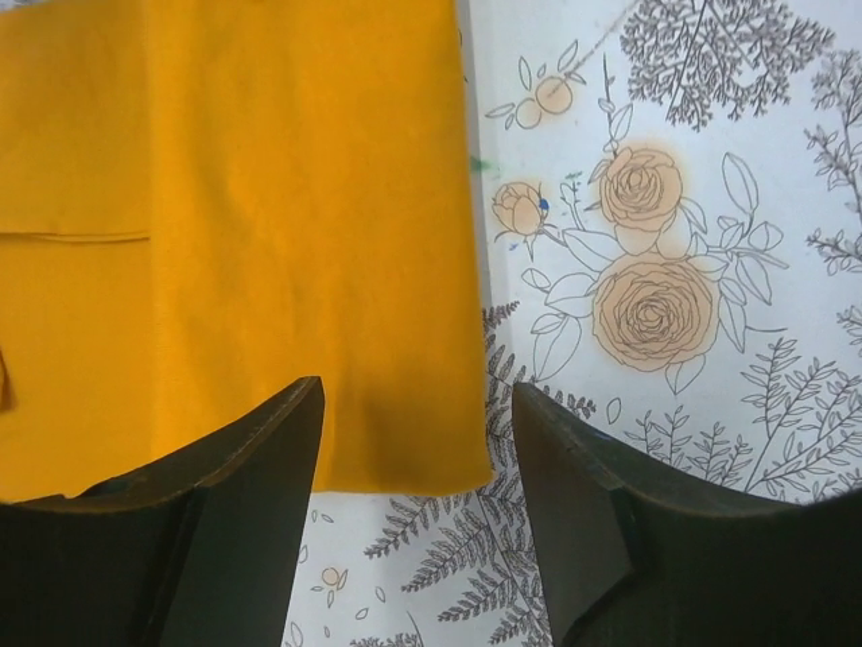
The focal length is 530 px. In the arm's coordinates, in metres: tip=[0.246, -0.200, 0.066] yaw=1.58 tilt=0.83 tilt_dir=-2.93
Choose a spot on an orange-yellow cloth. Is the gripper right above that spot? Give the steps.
Orange-yellow cloth: at (235, 185)
Going straight down, the gripper lands at: (434, 376)
Gap right in the image ≈ -0.071 m
Gap up in the image ≈ 0.066 m
Image right, in the arm's axes = (cos(yaw), sin(yaw)) = (cos(1.58), sin(1.58)) = (-0.009, 1.000)
Image up, in the arm's axes = (-sin(yaw), cos(yaw)) = (-1.000, -0.009)
Move = gap right * image right + gap up * image up = -0.071 * (-0.009, 1.000) + 0.066 * (-1.000, -0.009) = (-0.065, -0.072) m
New position = tip + move = (0.246, -0.200) + (-0.065, -0.072) = (0.181, -0.272) m
Length of the move = sqrt((-0.065)^2 + (-0.072)^2) = 0.097 m
Lined up (within 0.02 m)? 0.097 >= 0.02, so no
